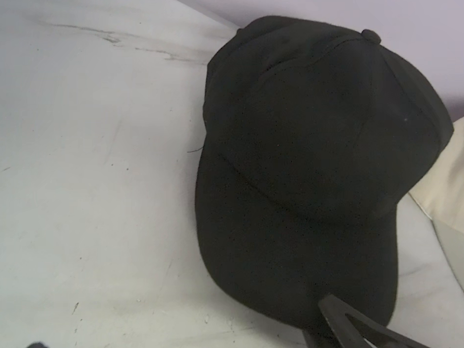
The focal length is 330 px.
the black cap located at (x=326, y=120) z-depth:
8.9 in
the black cap located at (x=326, y=120) width estimate:
6.4 in
